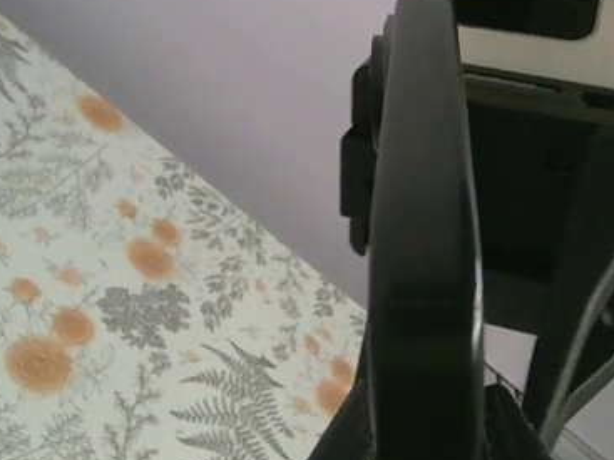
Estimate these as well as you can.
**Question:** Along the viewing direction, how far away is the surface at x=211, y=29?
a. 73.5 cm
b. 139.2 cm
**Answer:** a.

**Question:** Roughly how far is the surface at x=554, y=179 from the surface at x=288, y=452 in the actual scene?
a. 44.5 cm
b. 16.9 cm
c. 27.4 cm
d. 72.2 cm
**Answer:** a.

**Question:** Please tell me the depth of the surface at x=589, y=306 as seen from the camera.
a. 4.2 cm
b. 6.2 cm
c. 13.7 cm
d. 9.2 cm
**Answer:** c.

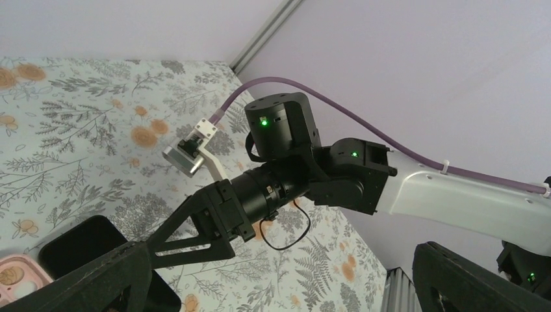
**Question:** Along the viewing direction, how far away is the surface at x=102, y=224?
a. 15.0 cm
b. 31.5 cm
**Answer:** b.

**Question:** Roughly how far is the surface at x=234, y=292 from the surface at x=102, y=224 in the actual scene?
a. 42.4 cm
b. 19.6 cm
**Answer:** b.

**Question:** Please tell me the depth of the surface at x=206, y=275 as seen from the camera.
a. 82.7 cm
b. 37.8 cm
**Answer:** b.

